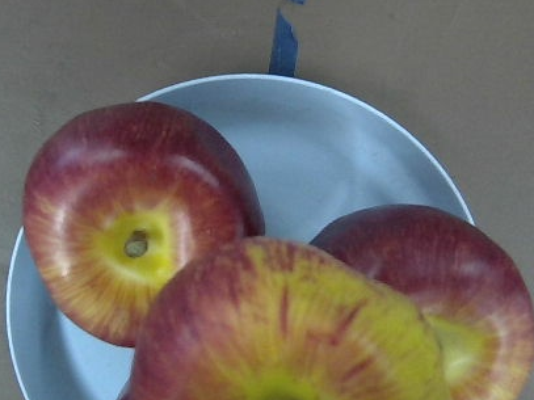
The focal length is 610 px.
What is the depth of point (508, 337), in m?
0.174
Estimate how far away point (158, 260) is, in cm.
17.9
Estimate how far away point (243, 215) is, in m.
0.180
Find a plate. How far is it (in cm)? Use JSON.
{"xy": [322, 154], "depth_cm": 23.6}
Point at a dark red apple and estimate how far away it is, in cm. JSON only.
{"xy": [135, 188], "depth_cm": 17.5}
